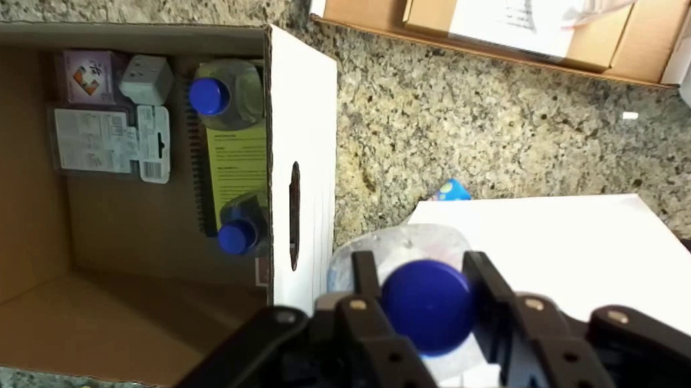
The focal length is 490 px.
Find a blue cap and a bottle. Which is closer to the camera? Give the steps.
Blue cap: at (427, 296), depth: about 15.1 cm
Bottle: at (243, 214), depth: about 45.5 cm
Comparison: 15.1 < 45.5
Closer to the camera: blue cap
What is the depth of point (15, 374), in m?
0.650
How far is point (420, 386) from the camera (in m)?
0.089
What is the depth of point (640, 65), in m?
0.538
